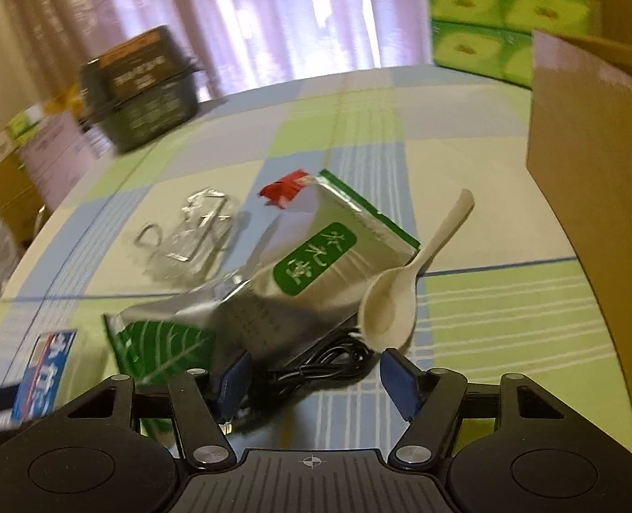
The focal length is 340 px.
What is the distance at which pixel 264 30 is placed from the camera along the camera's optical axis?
116.0 cm

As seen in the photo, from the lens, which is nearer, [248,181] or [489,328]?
[489,328]

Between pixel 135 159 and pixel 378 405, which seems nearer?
pixel 378 405

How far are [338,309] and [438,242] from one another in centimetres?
9.1

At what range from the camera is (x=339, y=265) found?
0.186 metres

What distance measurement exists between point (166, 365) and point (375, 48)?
4.582 ft

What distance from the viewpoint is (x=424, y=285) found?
20.0 cm

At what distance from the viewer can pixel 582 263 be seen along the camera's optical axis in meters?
0.180

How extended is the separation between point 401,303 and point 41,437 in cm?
17.9

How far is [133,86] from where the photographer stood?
416mm

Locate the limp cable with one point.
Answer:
[322, 366]

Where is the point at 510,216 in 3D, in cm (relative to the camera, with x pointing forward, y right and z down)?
(22.4, 14.3, -3.1)

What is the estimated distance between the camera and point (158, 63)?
1.395 feet

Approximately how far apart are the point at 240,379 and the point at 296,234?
0.312 ft

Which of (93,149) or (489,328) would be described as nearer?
(489,328)

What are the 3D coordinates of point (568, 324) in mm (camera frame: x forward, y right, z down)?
(157, 144, 37)

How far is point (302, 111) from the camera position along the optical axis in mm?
425

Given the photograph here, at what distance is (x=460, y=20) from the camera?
39.3cm
